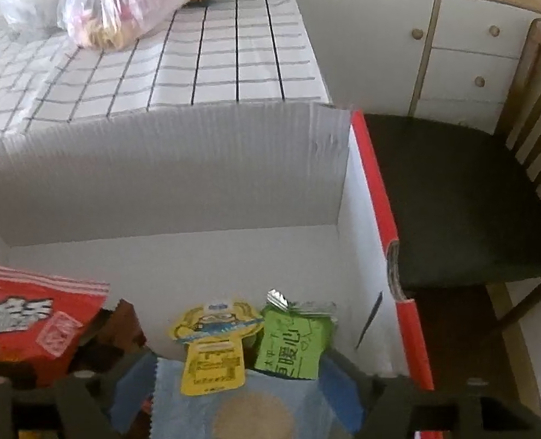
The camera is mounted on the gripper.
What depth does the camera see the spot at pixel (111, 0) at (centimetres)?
~44.4 cm
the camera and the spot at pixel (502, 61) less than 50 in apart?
yes
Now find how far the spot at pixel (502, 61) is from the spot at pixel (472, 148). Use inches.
~8.7 in
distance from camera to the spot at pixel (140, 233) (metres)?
~0.295 m
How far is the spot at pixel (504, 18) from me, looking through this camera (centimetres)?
~67.3 cm
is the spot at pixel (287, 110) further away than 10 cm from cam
yes
